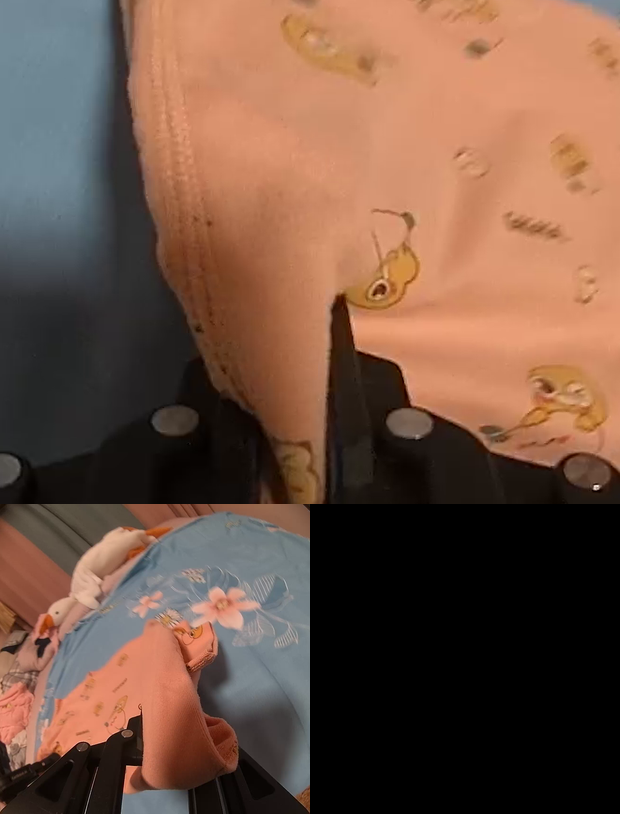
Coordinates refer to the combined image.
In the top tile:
* **deeper object, pixel (95, 133) vs the small orange garment at (437, 162):** the small orange garment at (437, 162)
* **distance pixel (415, 117) to pixel (84, 108):** 0.10 m
* **depth of pixel (201, 96):** 0.14 m
